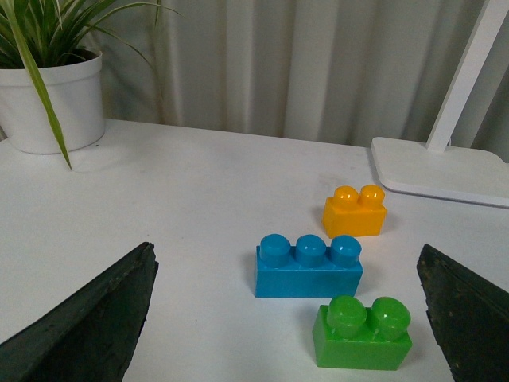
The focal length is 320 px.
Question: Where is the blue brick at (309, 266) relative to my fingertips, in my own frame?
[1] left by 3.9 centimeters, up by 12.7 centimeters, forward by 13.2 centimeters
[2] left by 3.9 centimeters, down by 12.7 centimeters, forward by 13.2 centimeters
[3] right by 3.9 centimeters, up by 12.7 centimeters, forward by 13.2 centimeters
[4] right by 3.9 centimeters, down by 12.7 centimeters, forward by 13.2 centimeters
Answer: 4

